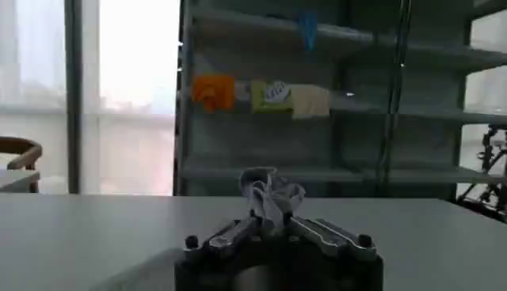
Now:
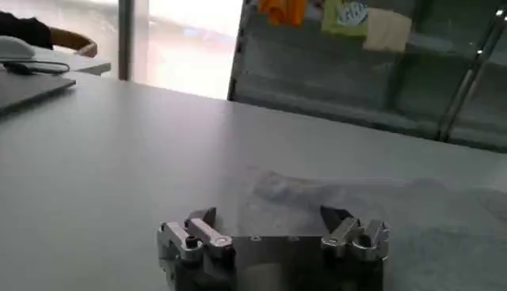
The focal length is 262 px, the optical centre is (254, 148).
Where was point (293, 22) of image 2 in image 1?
[225, 106]
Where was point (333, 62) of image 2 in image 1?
[275, 130]
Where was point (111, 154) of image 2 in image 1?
out of view
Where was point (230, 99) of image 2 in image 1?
[175, 184]
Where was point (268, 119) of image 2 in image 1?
[189, 211]
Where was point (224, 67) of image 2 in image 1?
hidden
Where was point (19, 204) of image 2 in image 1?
out of view
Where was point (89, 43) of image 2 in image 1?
[33, 146]
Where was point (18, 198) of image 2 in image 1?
out of view
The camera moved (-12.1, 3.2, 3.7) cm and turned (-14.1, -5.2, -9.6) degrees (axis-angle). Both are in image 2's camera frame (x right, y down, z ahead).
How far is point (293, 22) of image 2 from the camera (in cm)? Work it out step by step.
Same point in image 1: (225, 106)
Lens distortion: small
With the camera's turn undone = (225, 106) rotated by (14.1, 5.2, 9.6) degrees = (261, 34)
Parallax in x = 261 - 293 = -32 px
Pixels from centre = 261 - 254 = 7 px
Depth = (focal length · move right - pixels from centre · move ahead) / parallax = (262 · (-12.1) - 7 · 3.7) / (-32) = (-3170.2 - 25.9) / (-32) = -3196.1 / (-32) = 99.9 cm
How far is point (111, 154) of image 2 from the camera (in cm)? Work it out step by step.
Same point in image 1: out of view, so can't triangulate
Depth ≈ 28.1 cm
